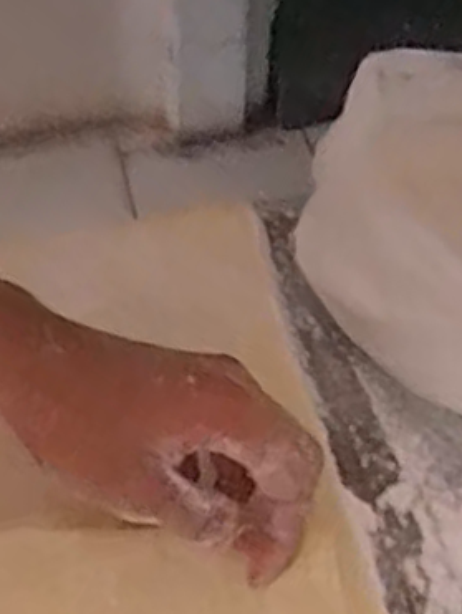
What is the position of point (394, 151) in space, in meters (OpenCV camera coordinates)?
(0.069, -0.066, 0.429)

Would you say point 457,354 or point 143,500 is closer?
point 143,500

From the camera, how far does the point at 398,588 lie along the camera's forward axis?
44.0 cm

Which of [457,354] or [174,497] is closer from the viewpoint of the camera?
[174,497]

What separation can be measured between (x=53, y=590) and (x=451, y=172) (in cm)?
23.5

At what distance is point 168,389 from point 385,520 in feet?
0.445

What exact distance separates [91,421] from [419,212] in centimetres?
16.2

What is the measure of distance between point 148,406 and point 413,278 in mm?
125

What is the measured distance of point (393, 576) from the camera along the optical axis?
442 mm

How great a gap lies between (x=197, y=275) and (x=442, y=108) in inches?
6.42

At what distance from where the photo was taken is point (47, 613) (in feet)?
1.309

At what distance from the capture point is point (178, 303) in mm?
528

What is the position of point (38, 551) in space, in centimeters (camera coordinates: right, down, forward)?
(-7.8, 9.8, 40.6)

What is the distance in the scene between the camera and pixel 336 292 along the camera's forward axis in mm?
446

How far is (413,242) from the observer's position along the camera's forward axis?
0.421 m

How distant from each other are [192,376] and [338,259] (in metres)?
0.090

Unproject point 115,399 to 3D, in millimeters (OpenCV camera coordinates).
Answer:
(-43, 34, 375)

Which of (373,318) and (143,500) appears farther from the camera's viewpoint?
(373,318)

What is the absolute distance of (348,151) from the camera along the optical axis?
431 mm

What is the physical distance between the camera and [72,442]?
14.74 inches

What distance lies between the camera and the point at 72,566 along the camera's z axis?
406 mm
